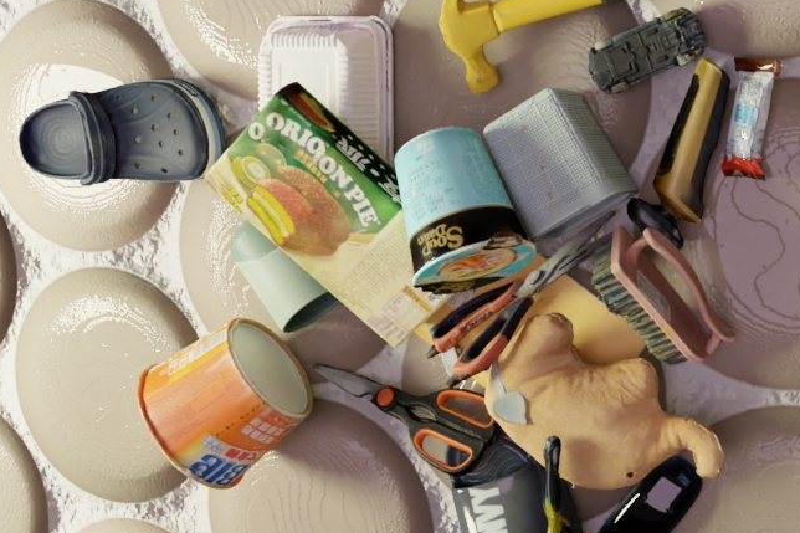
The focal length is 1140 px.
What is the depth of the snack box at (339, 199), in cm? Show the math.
Edges: (245, 128), (442, 302)
Real span: about 24.3 cm
Span in pixels = sqrt((442 - 245)^2 + (302 - 128)^2) = 263 px
Depth = focal length * real span / span in pixels = 1140 * 24.3 / 263 = 105.3 cm
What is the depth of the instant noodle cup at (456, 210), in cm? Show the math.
Edges: (452, 127), (476, 288)
Real span: about 14.1 cm
Span in pixels = sqrt((476 - 452)^2 + (288 - 127)^2) = 163 px
Depth = focal length * real span / span in pixels = 1140 * 14.1 / 163 = 98.6 cm
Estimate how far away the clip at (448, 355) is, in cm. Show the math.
Edges: (431, 326), (451, 377)
Real span: about 5.3 cm
Span in pixels = sqrt((451 - 431)^2 + (377 - 326)^2) = 55 px
Depth = focal length * real span / span in pixels = 1140 * 5.3 / 55 = 109.9 cm
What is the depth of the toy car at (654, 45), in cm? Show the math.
Edges: (589, 75), (701, 25)
Real span: about 10.7 cm
Span in pixels = sqrt((701 - 589)^2 + (75 - 25)^2) = 123 px
Depth = focal length * real span / span in pixels = 1140 * 10.7 / 123 = 99.2 cm
